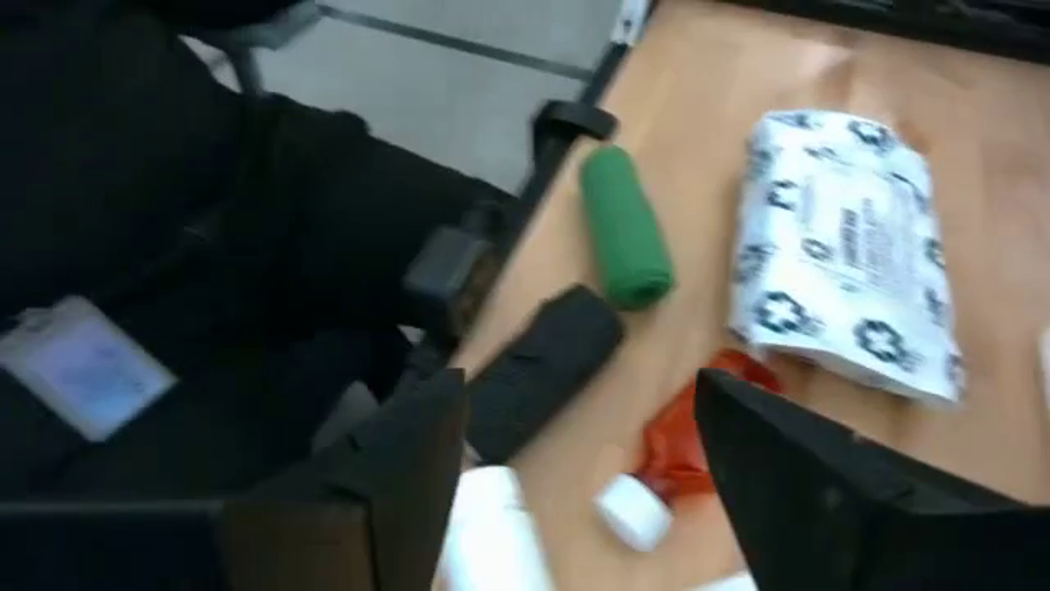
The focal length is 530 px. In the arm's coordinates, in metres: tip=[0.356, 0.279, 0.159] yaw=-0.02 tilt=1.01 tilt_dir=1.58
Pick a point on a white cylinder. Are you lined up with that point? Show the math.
White cylinder: pixel (494, 529)
Where the gripper would land if lowered vertically: (567, 556)
Offset right in the picture: about -0.029 m
Offset up in the picture: about 0.002 m
Picture right, in the arm's axes = (cos(yaw), sin(yaw)) = (cos(-0.02), sin(-0.02)) = (1.000, -0.020)
Picture up, in the arm's axes = (-sin(yaw), cos(yaw)) = (0.020, 1.000)
Move = offset right * picture right + offset up * picture up = -0.029 * (1.000, -0.020) + 0.002 * (0.020, 1.000) = (-0.029, 0.003) m
Goal = tip + move = (0.356, 0.279) + (-0.029, 0.003) = (0.327, 0.282) m
Distance to move = sqrt((-0.029)^2 + 0.003^2) = 0.029 m
Lined up (within 0.02 m)? 0.029 >= 0.02, so no
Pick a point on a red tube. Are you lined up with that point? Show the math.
Red tube: pixel (676, 447)
Where the gripper would land if lowered vertically: (567, 556)
Offset right in the picture: about 0.050 m
Offset up in the picture: about 0.039 m
Picture right, in the arm's axes = (cos(yaw), sin(yaw)) = (cos(-0.02), sin(-0.02)) = (1.000, -0.020)
Picture up, in the arm's axes = (-sin(yaw), cos(yaw)) = (0.020, 1.000)
Move = offset right * picture right + offset up * picture up = 0.050 * (1.000, -0.020) + 0.039 * (0.020, 1.000) = (0.051, 0.038) m
Goal = tip + move = (0.356, 0.279) + (0.051, 0.038) = (0.407, 0.317) m
Distance to move = sqrt(0.051^2 + 0.038^2) = 0.064 m
Lined up (within 0.02 m)? 0.064 >= 0.02, so no
